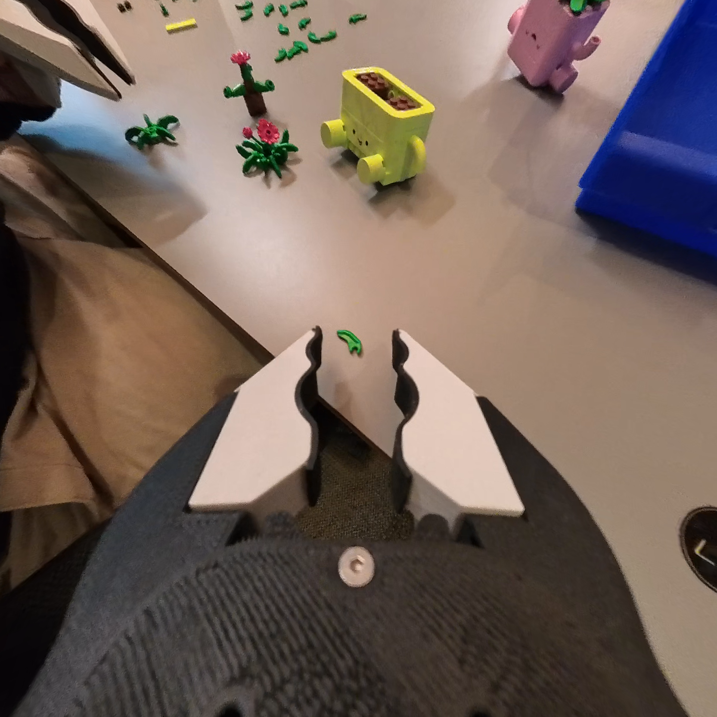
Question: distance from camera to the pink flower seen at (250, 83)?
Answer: 241 mm

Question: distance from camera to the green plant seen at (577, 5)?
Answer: 200 mm

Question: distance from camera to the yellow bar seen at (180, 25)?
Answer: 320 mm

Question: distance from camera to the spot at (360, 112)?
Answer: 198 mm

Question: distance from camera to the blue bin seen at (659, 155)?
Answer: 145 mm

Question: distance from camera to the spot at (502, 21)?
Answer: 293 mm

